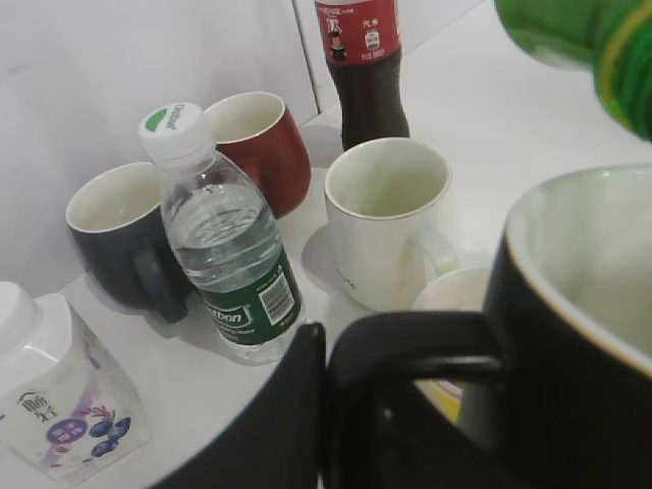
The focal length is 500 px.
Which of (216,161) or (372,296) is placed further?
(372,296)

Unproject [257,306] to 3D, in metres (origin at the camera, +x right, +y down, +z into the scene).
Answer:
(-0.040, 0.045, 0.288)

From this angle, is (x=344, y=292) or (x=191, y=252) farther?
(x=344, y=292)

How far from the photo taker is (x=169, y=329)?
366 millimetres

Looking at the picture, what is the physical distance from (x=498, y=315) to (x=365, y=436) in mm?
31

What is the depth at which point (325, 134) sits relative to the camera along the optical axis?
1.709ft

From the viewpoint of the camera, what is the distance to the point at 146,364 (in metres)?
0.348

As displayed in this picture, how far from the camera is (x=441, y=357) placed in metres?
0.084

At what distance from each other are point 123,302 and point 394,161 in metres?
0.215

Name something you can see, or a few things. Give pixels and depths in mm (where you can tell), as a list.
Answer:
- cola bottle (362, 61): 371 mm
- black loop handle (418, 341): 87 mm
- dark red mug (260, 143): 387 mm
- small white carton (51, 398): 251 mm
- cup (581, 337): 71 mm
- clear water bottle (225, 246)

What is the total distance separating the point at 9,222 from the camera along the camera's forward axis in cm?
38.4

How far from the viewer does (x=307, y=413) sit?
3.15 inches

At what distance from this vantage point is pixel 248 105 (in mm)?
429

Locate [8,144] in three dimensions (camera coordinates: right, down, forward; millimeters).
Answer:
(-228, -60, 363)

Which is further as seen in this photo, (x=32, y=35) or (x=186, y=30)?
(x=186, y=30)

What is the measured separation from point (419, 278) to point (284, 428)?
244mm

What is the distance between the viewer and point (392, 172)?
348 mm

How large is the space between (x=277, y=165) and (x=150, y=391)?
0.189 m
